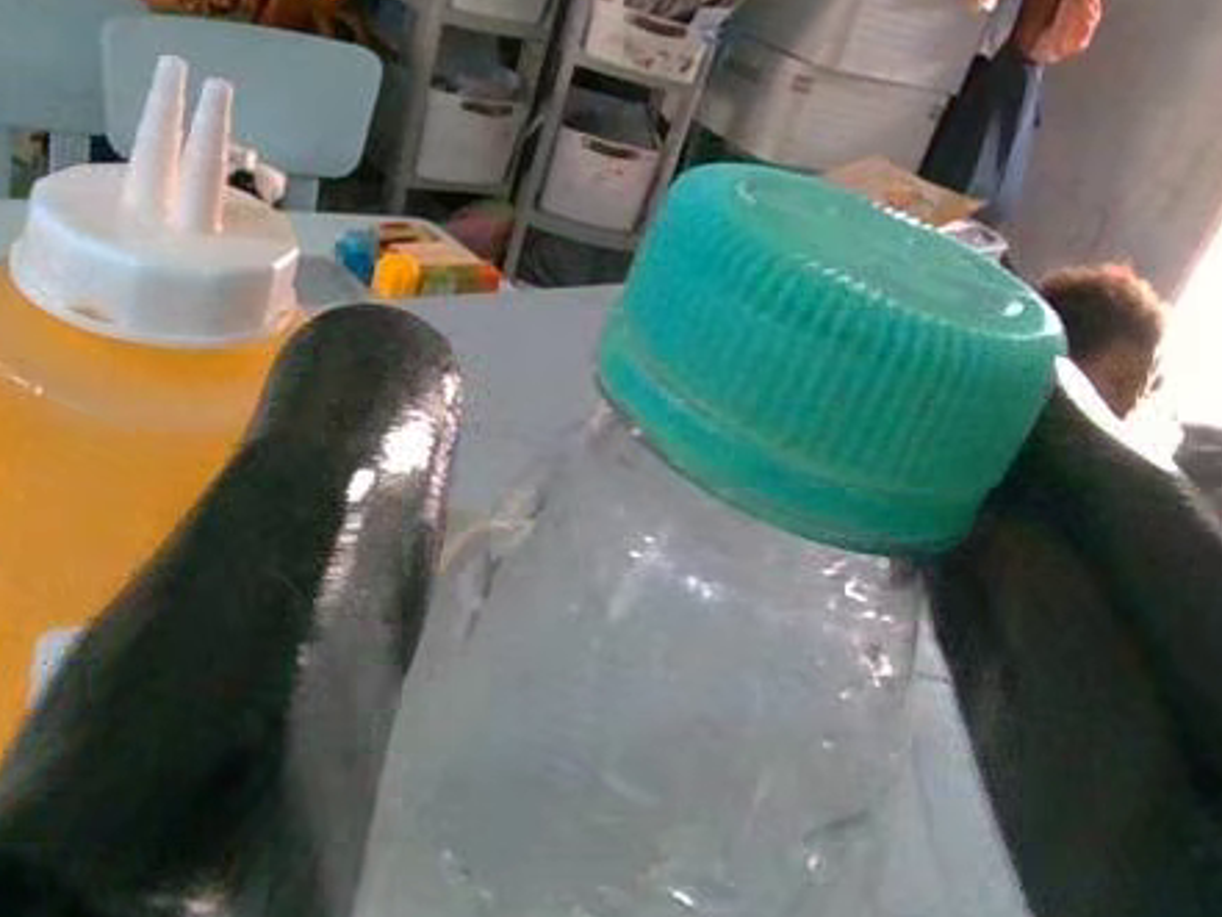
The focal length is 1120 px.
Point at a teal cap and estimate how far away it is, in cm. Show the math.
Pixel: (829, 361)
Edge pixels: (636, 269), (1013, 458)
Span in the image = sqrt((1013 - 636)^2 + (458 - 269)^2) = 422 px
Physical span ≈ 2.9 cm
Depth = focal length * physical span / span in the image = 1120 * 2.9 / 422 = 7.7 cm
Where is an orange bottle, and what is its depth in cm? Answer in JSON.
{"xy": [109, 355], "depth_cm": 15.8}
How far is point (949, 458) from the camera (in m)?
0.073
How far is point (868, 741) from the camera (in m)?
0.092
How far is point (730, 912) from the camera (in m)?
0.101
